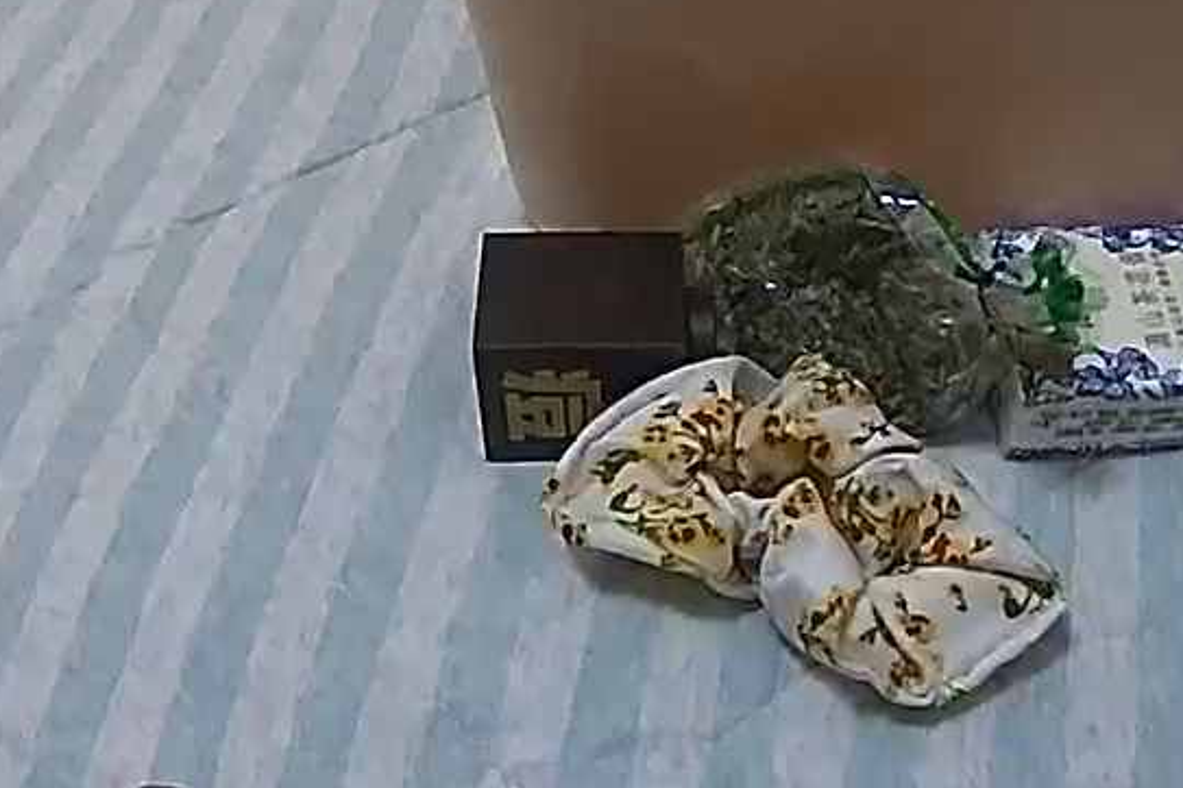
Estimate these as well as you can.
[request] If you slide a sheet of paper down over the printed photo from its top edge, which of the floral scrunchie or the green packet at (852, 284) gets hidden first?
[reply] the green packet
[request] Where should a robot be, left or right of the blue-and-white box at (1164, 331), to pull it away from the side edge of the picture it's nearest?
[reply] left
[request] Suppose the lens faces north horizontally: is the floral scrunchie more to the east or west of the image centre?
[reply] east
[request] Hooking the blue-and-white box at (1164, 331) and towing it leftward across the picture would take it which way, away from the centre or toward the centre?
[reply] toward the centre
